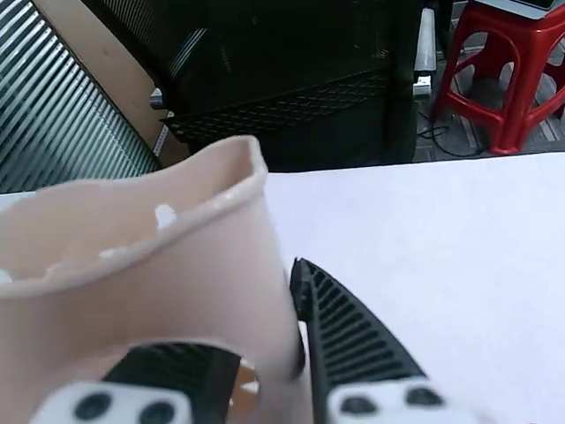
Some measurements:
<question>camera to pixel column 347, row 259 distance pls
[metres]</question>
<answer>0.368 metres</answer>
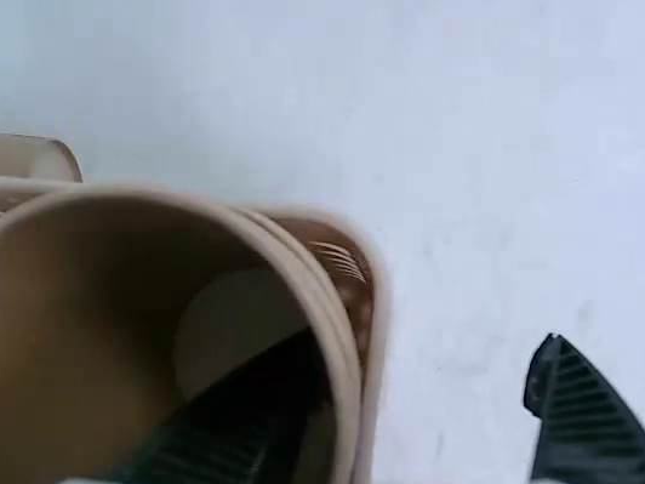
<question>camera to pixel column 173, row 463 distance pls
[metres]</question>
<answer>0.086 metres</answer>
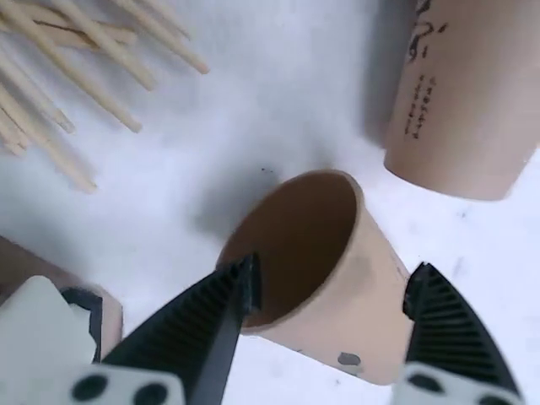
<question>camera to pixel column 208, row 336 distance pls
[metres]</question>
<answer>0.092 metres</answer>
